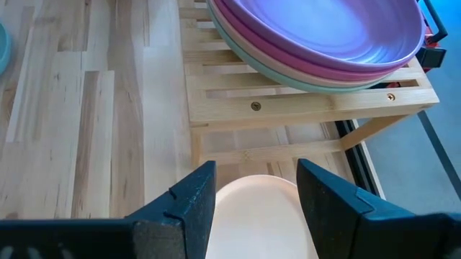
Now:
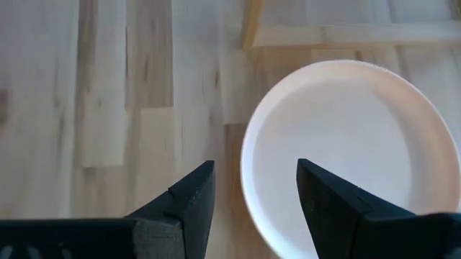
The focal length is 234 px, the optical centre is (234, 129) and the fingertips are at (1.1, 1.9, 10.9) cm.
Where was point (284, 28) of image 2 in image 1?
[219, 153]
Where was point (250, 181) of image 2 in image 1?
out of view
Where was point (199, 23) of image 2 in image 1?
[162, 152]
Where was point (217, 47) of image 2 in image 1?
[175, 167]
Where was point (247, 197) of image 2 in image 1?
out of view
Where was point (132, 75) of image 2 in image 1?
[114, 195]
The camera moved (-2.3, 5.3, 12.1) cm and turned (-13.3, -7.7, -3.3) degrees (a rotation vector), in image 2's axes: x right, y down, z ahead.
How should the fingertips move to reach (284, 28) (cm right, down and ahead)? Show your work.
Same point in image 1: (219, 153)
Lens distortion: small
With the camera's turn undone = (219, 153) rotated by (13.3, 7.7, 3.3) degrees = (251, 98)
Disparity in y = 98 − 28 = 70 px
Pixels from centre = 98 − 129 = -31 px
Depth = (focal length × move down − pixels from centre × move ahead) ÷ disparity = (234 × 5.3 − (-31) × 12.1) ÷ 70 = (1240.2 − (-375.1)) ÷ 70 = 1615.3 ÷ 70 = 23.1 cm
Right of the camera = (x − centre x) × depth ÷ focal length = (284 − 234) × 23.1 ÷ 234 = 4.9 cm
Down from the camera = (y − centre y) × depth ÷ focal length = (28 − 129) × 23.1 ÷ 234 = -10.0 cm
Offset = (right, down, depth) − fingertips = (4.9, -10.0, 23.1) − (1.1, 1.9, 10.9) = (3.8, -11.9, 12.2) cm
Would the fingertips close on that exact spot? no
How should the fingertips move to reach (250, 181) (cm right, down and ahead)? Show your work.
Same point in image 1: out of view, so can't triangulate
Depth ≈ 19.1 cm
Right of the camera = (x − centre x) × depth ÷ focal length = (250 − 234) × 19.1 ÷ 234 = 1.3 cm
Down from the camera = (y − centre y) × depth ÷ focal length = (181 − 129) × 19.1 ÷ 234 = 4.2 cm
Offset = (right, down, depth) − fingertips = (1.3, 4.2, 19.1) − (1.1, 1.9, 10.9) = (0.2, 2.3, 8.2) cm
Would the fingertips close on that exact spot? no
